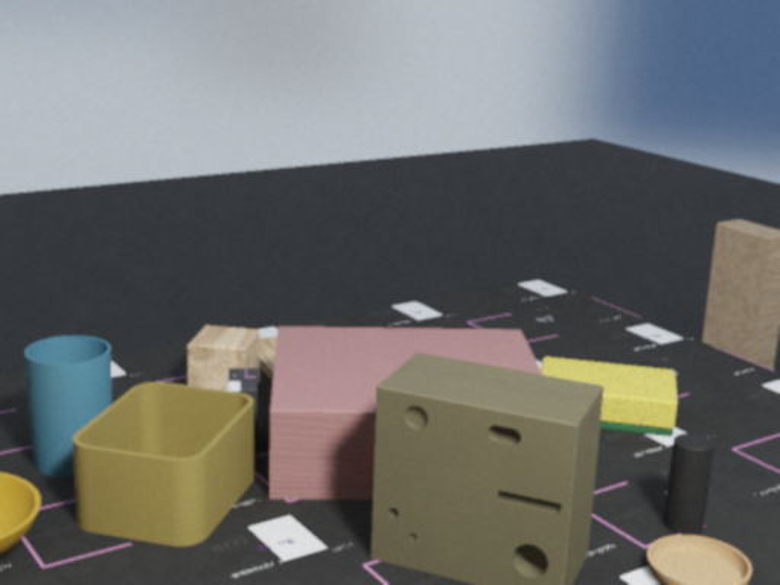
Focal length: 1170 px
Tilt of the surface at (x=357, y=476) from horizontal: 90 degrees
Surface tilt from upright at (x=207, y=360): 0 degrees
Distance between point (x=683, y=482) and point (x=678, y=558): 4.9 cm
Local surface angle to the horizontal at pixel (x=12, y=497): 57 degrees
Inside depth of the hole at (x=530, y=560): 1.4 cm
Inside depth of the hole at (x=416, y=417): 0.4 cm
